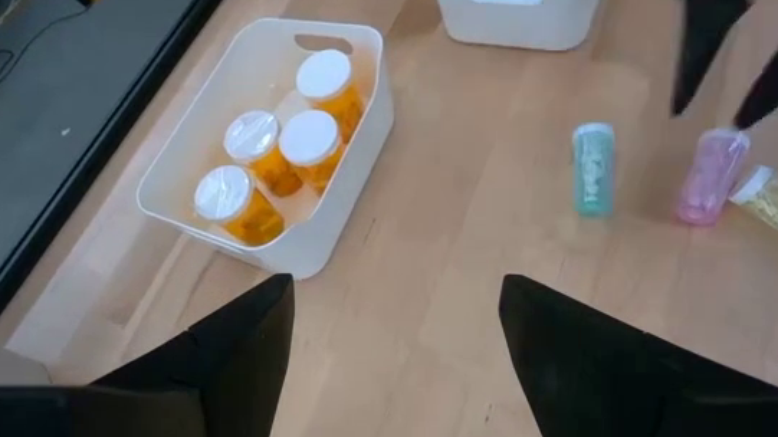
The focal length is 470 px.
> Which side should I shove the small teal bottle located at (593, 137) from, right or left, so it slides out of the frame across the closer side edge?
A: right
B: left
B: left
> If the camera rolled a full turn around its lens axis, which side of the image would the pink bottle located at (724, 145) be on, left or right?
A: right
B: left
A: right
> To centre the small teal bottle located at (593, 137) in the photo, should the camera be panned right or left?
A: left
B: right
B: right
